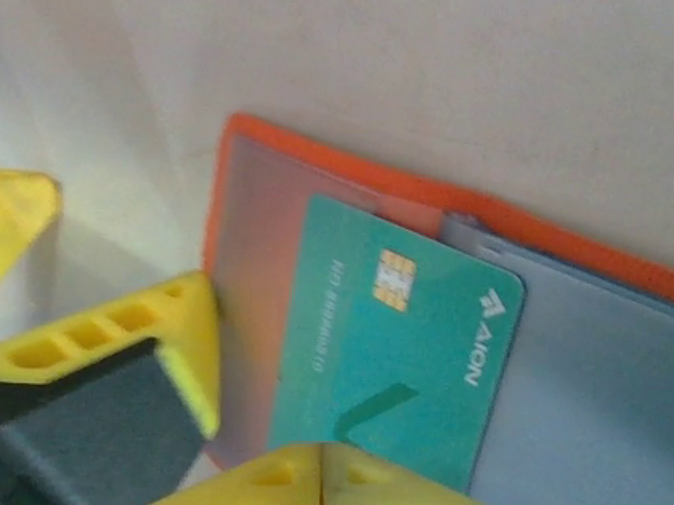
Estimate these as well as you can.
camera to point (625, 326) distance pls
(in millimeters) around 107 mm
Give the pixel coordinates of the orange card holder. (652, 408)
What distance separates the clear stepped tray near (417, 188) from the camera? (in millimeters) I don't see a clear stepped tray.
